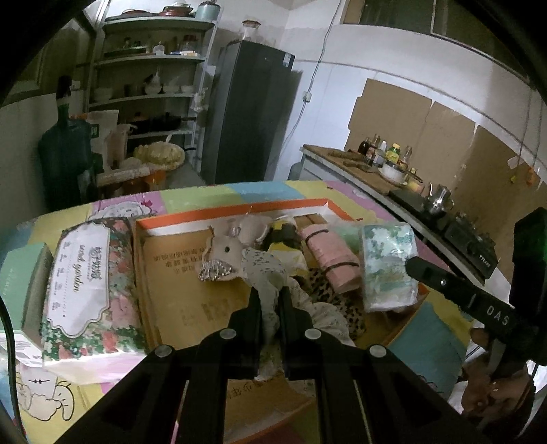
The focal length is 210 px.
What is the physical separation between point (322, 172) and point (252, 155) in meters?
1.10

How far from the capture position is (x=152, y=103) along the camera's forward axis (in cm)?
138.1

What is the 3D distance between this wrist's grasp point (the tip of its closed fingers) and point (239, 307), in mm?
67

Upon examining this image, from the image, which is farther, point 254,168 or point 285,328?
point 254,168

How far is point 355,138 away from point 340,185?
3.806 feet

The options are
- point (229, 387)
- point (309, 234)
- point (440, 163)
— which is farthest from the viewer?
point (440, 163)

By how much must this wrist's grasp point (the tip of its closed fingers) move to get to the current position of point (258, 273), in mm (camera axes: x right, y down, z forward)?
(-8, -13, -3)

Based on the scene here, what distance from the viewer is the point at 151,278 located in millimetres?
182

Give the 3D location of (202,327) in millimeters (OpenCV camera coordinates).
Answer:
(-58, 75, 160)

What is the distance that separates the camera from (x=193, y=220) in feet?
0.78

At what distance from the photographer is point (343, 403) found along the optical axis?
43 millimetres

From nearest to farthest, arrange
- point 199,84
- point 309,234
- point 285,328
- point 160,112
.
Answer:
point 285,328, point 309,234, point 199,84, point 160,112

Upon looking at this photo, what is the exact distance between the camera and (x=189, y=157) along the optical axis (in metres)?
1.86

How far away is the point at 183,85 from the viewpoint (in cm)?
129.8

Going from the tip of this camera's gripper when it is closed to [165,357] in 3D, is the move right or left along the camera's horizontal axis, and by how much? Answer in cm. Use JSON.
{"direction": "left", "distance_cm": 3.9}

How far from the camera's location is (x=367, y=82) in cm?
114.2

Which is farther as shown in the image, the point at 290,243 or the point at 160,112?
the point at 160,112

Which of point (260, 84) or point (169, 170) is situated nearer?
point (169, 170)

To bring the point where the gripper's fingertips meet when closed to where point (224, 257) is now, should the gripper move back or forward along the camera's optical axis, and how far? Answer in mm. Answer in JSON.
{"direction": "forward", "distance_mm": 54}

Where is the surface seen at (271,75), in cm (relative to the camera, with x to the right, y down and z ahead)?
(0.1, -142.4, 143.2)

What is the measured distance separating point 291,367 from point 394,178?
1177mm

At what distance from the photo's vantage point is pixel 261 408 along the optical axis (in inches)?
4.57

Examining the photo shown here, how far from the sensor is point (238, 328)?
0.09 m

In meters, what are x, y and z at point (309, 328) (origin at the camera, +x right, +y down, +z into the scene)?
(0.016, 0.039, 0.085)

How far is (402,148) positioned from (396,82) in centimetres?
51.9

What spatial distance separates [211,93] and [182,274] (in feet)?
6.93

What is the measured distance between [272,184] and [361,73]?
5.095ft
